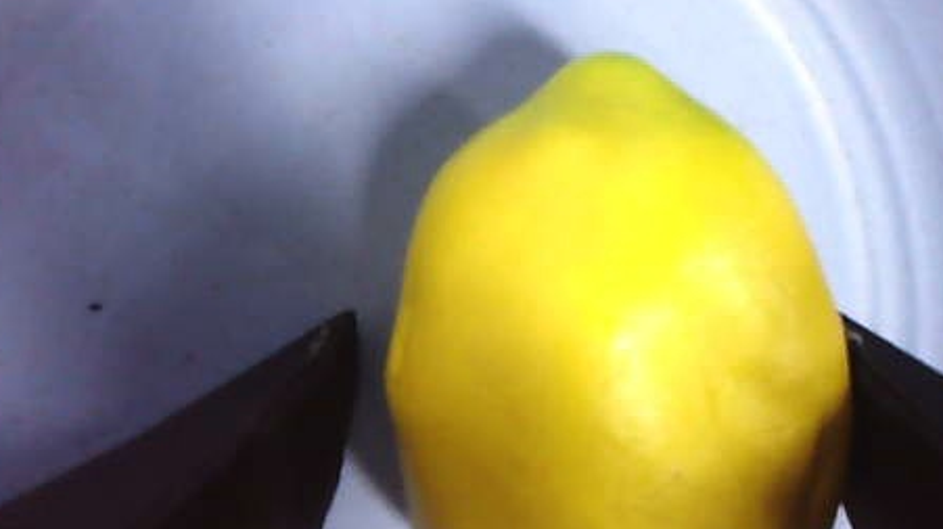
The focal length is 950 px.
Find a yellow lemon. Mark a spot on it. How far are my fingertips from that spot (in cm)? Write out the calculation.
Where the fingertips would meet: pixel (586, 341), depth ≈ 13.3 cm
Yellow lemon: pixel (619, 377), depth ≈ 9.2 cm
Forward = object depth − fingertip depth = 9.2 − 13.3 = -4.1 cm
Right of the fingertips ≈ 0.3 cm
Down from the fingertips ≈ -0.5 cm
Total distance = √(forward² + right² + down²) = √((-4.1)² + 0.3² + (-0.5)²) = 4.1 cm
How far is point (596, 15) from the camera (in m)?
0.170
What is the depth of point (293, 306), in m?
0.149
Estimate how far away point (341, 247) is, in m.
0.152
